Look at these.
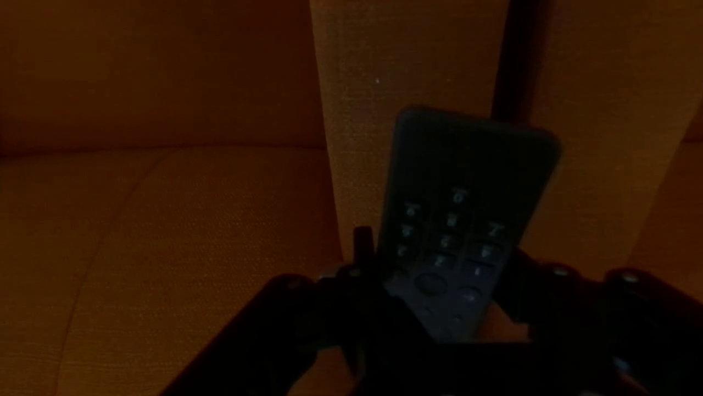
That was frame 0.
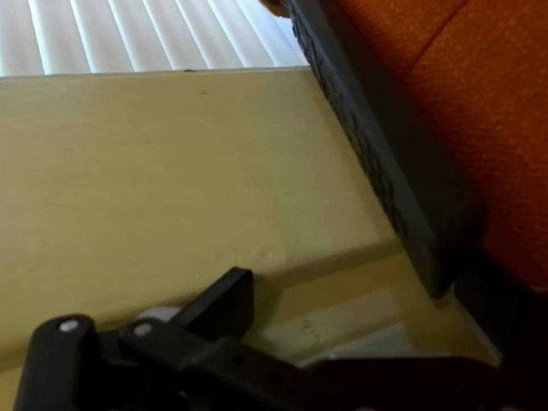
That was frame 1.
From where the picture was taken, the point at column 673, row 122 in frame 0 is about 7.3 inches away.
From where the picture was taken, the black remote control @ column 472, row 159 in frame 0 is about 4.6 inches away.
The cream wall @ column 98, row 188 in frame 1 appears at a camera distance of 6.1 inches.
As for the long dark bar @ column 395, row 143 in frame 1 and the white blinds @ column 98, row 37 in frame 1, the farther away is the white blinds.
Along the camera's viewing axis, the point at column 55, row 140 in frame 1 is 6.4 inches out.
